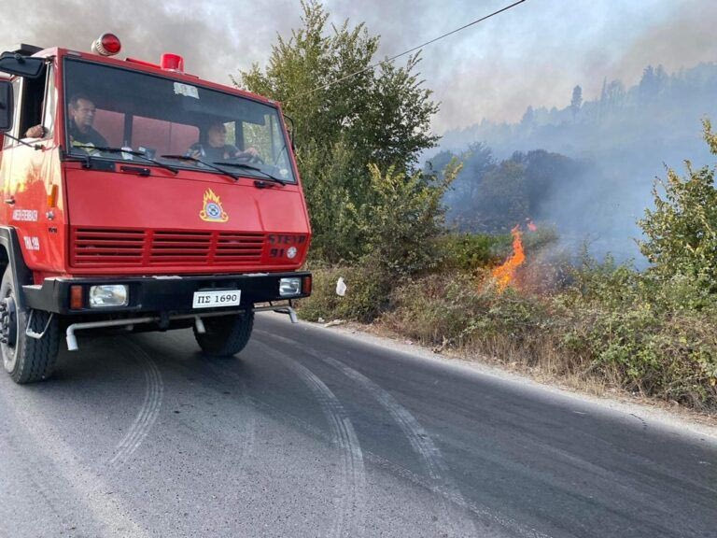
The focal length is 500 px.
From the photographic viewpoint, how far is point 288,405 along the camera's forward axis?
13.0ft

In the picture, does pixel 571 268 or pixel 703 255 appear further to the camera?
pixel 571 268

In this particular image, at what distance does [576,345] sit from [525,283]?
382 centimetres

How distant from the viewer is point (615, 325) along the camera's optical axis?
522 centimetres

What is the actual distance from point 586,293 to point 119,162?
630 centimetres

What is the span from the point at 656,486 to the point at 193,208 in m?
3.61

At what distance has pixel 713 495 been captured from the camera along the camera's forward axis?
9.77ft

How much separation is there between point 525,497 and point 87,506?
2260 millimetres

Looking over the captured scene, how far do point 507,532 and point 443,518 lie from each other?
303mm

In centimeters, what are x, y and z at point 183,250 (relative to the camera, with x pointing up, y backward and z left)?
(14, -374, 131)

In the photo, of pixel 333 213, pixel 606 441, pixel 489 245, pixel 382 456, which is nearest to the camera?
pixel 382 456

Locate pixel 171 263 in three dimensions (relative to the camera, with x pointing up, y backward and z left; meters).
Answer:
(0.04, -3.72, 1.39)

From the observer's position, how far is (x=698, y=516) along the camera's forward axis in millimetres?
2719

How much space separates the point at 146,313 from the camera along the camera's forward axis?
12.6 feet

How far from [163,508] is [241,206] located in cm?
235

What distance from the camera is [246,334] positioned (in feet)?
17.1

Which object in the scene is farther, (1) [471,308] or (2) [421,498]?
(1) [471,308]

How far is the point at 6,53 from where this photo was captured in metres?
3.69

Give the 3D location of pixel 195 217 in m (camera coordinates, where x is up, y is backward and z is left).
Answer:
(0.39, -3.78, 1.23)

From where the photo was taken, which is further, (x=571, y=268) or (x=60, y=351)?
(x=571, y=268)

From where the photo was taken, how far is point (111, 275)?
11.4ft

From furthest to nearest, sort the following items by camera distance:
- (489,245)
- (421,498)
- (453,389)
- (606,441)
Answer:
1. (489,245)
2. (453,389)
3. (606,441)
4. (421,498)

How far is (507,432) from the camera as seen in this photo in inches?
147
